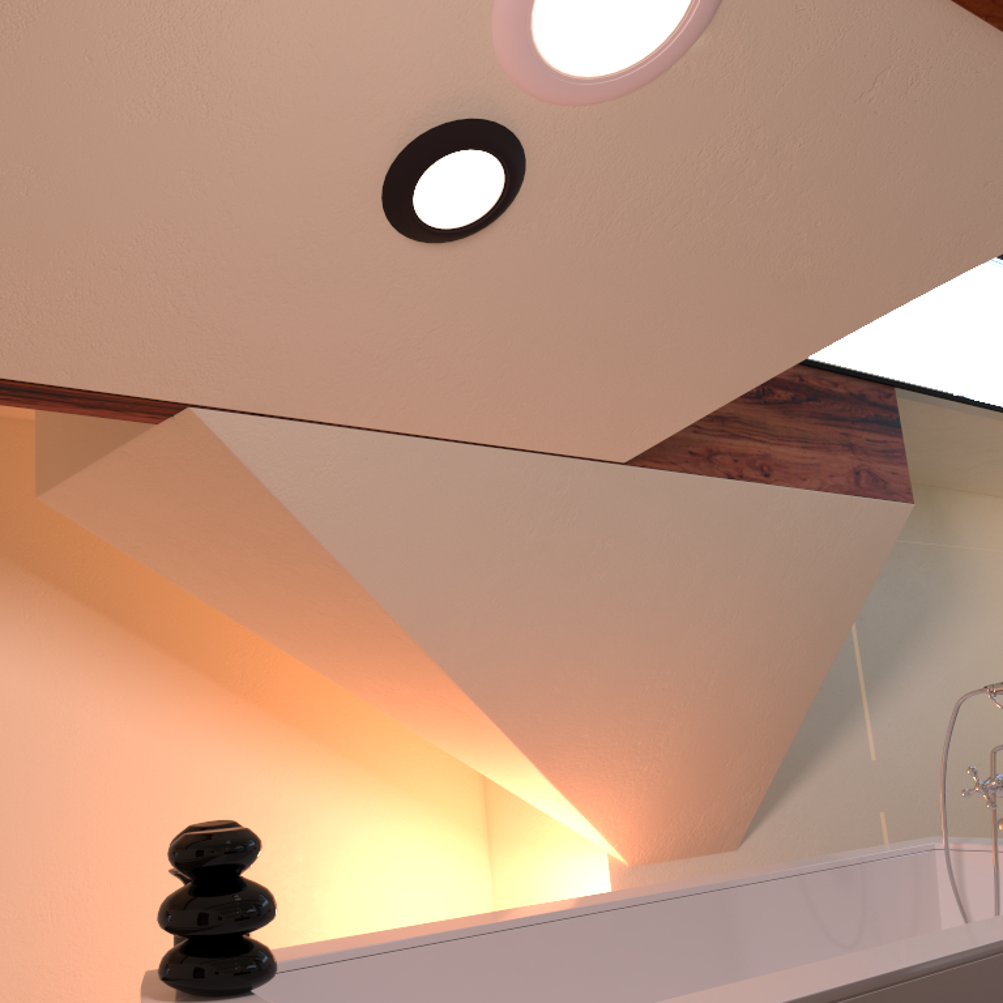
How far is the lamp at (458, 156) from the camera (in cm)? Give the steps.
Edge pixels: (384, 180), (523, 180)
True size ≈ 21.9 cm
Size in the image = 523 - 384 = 139 px
Focal length ≈ 1160 px
Distance = focal length · true size / size in the image = 1160 · 21.9 / 139 = 182.8 cm
